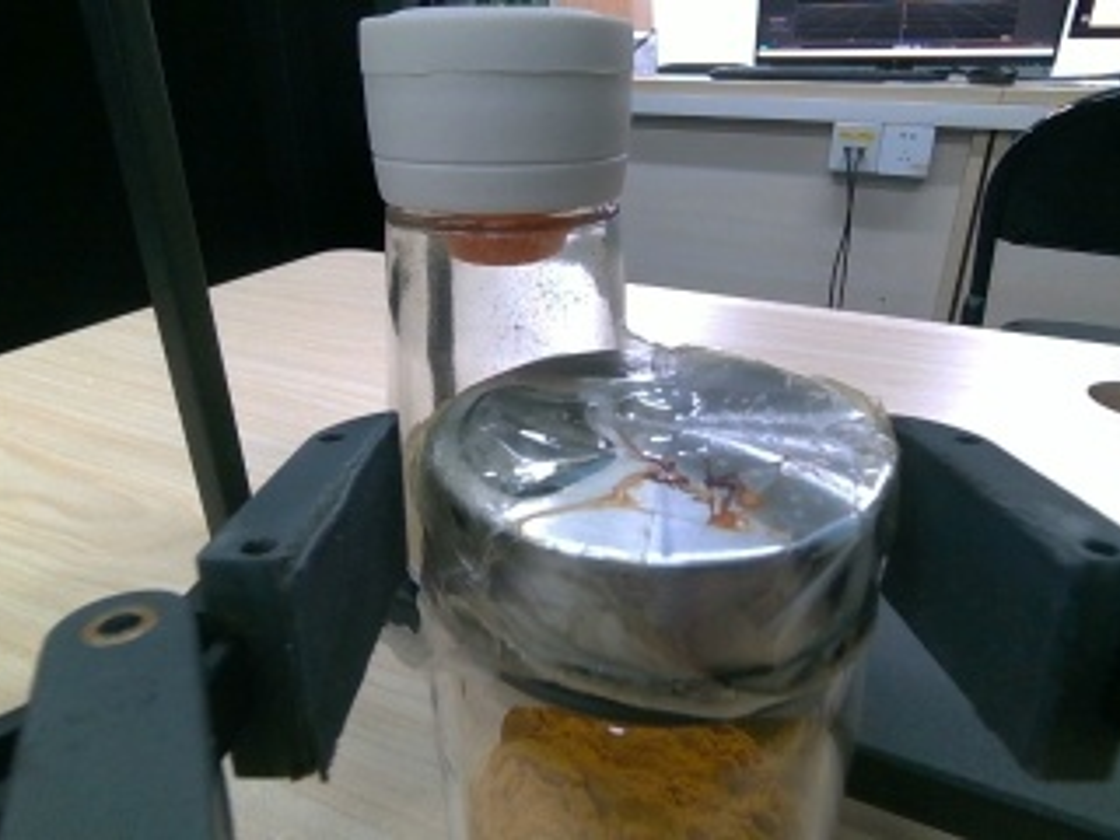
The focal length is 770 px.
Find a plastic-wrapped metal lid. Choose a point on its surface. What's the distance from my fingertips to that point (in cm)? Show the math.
Where the fingertips would meet: at (632, 465), depth ≈ 11.2 cm
Plastic-wrapped metal lid: at (652, 481), depth ≈ 7.7 cm
Forward = object depth - fingertip depth = 7.7 - 11.2 = -3.5 cm
Right of the fingertips ≈ -0.1 cm
Down from the fingertips ≈ 0.0 cm
Straight-line distance = √(forward² + right² + down²) = √((-3.5)² + (-0.1)² + 0.0²) = 3.5 cm
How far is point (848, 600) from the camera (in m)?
0.073
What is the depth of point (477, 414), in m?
0.089
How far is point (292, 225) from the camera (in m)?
1.506
